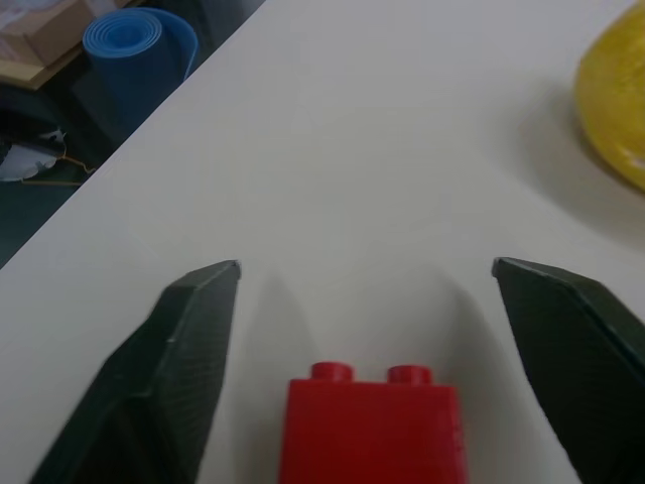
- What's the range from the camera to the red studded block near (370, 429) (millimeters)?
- Around 75 millimeters
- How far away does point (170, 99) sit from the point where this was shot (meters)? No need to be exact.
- Around 0.19 meters
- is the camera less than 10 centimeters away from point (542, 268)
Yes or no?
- Yes
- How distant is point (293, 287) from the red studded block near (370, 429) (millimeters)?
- Around 54 millimeters
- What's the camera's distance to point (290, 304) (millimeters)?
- Around 117 millimeters
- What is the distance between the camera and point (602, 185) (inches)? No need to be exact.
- Around 5 inches
